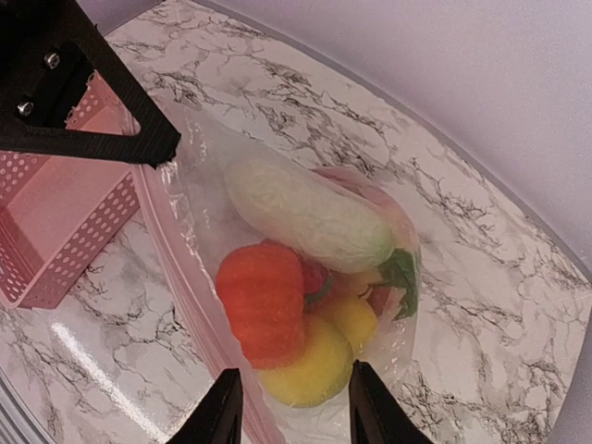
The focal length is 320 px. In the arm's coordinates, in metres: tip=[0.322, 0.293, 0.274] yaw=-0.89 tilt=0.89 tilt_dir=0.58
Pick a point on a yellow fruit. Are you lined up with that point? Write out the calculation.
Yellow fruit: pixel (319, 375)
Going straight down, the gripper lands at: (275, 367)
Error right in the picture ≈ 0.029 m
Error up in the picture ≈ -0.005 m
Picture right, in the arm's axes = (cos(yaw), sin(yaw)) = (cos(-0.89), sin(-0.89)) = (0.629, -0.777)
Picture up, in the arm's axes = (-sin(yaw), cos(yaw)) = (0.777, 0.629)
Move = error right × picture right + error up × picture up = 0.029 × (0.629, -0.777) + (-0.005) × (0.777, 0.629) = (0.014, -0.026) m
Goal = tip + move = (0.322, 0.293) + (0.014, -0.026) = (0.336, 0.267) m
Length of the move = √(0.014² + (-0.026)²) = 0.030 m
Lined up (within 0.02 m)? 0.030 ≥ 0.02, so no
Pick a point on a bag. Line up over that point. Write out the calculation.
Bag: pixel (290, 261)
Going straight down, the gripper lands at: (275, 367)
Error right in the picture ≈ 0.009 m
Error up in the picture ≈ 0.066 m
Picture right, in the arm's axes = (cos(yaw), sin(yaw)) = (cos(-0.89), sin(-0.89)) = (0.629, -0.777)
Picture up, in the arm's axes = (-sin(yaw), cos(yaw)) = (0.777, 0.629)
Move = error right × picture right + error up × picture up = 0.009 × (0.629, -0.777) + 0.066 × (0.777, 0.629) = (0.057, 0.035) m
Goal = tip + move = (0.322, 0.293) + (0.057, 0.035) = (0.379, 0.328) m
Length of the move = √(0.057² + 0.035²) = 0.067 m
Lined up to begin with (within 0.02 m)? 0.067 ≥ 0.02, so no
